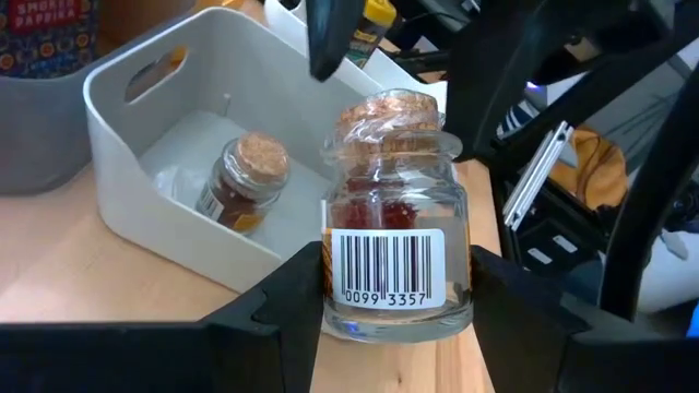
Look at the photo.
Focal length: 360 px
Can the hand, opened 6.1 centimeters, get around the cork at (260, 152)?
Yes.
